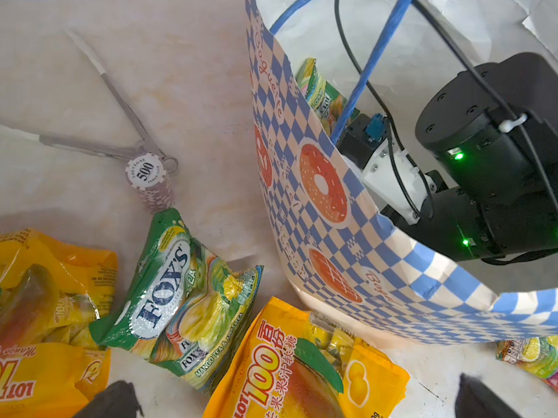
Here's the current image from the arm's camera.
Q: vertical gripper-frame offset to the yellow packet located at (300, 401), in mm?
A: 179 down
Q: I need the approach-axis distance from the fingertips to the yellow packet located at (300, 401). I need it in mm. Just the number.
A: 126
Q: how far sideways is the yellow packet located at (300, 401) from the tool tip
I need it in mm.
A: 8 right
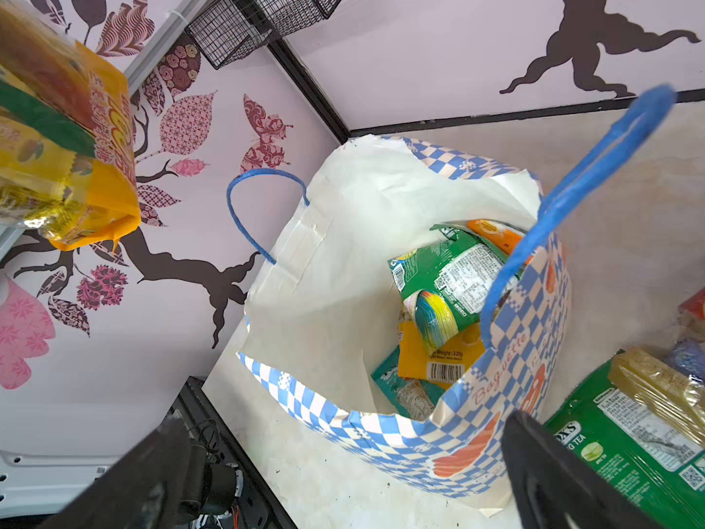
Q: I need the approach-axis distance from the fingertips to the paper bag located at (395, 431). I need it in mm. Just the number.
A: 62
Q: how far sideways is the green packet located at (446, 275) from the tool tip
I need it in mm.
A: 113 right
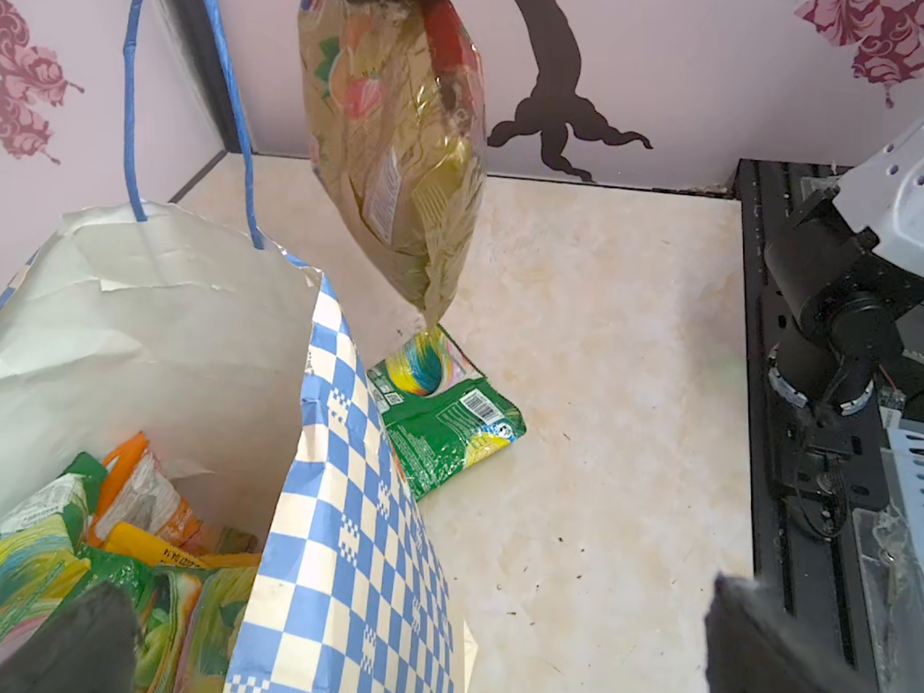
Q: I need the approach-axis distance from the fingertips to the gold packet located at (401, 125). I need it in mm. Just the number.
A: 291
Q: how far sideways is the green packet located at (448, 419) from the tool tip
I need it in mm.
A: 32 right
